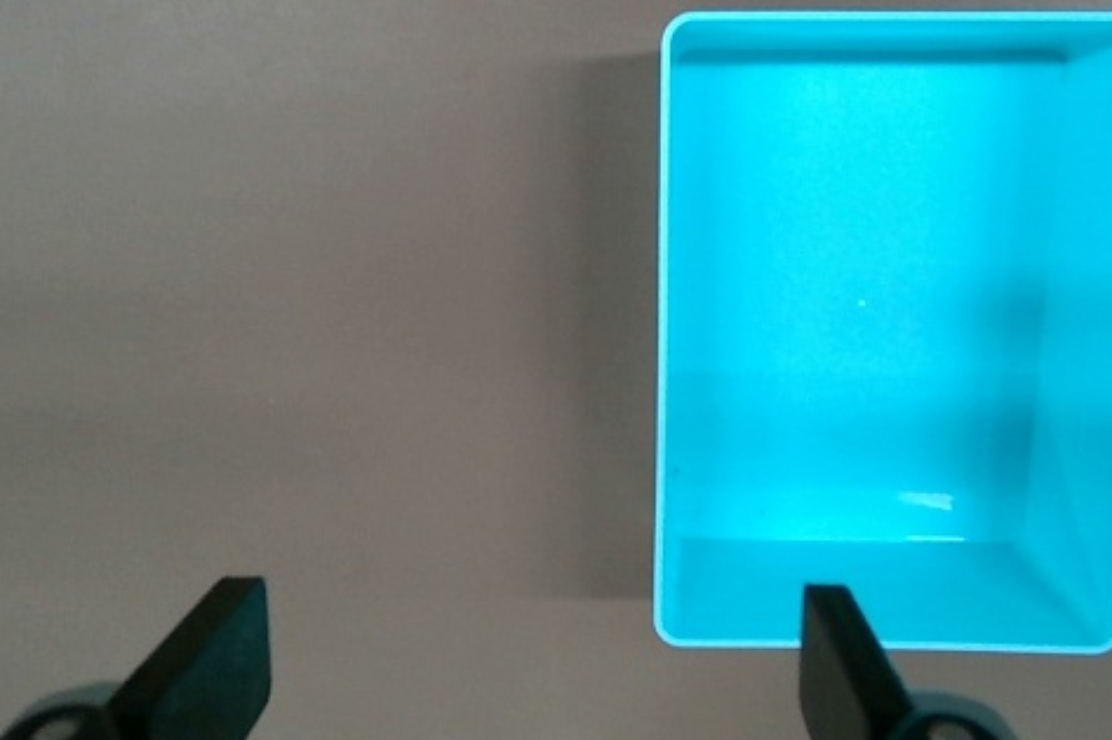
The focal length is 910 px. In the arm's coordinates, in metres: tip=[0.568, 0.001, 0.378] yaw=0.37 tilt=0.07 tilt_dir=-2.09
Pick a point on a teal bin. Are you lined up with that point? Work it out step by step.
Teal bin: at (918, 205)
Where the gripper would land: (609, 281)
Offset right in the image: about 0.166 m
Offset up in the image: about 0.040 m
Image right, in the arm's axes = (cos(yaw), sin(yaw)) = (cos(0.37), sin(0.37)) = (0.932, 0.362)
Image up, in the arm's axes = (-sin(yaw), cos(yaw)) = (-0.362, 0.932)
Move = offset right * image right + offset up * image up = 0.166 * (0.932, 0.362) + 0.040 * (-0.362, 0.932) = (0.140, 0.097) m
New position = tip + move = (0.568, 0.001) + (0.140, 0.097) = (0.708, 0.098) m
Distance to move = sqrt(0.140^2 + 0.097^2) = 0.170 m
Lined up (within 0.02 m)? 0.170 >= 0.02, so no
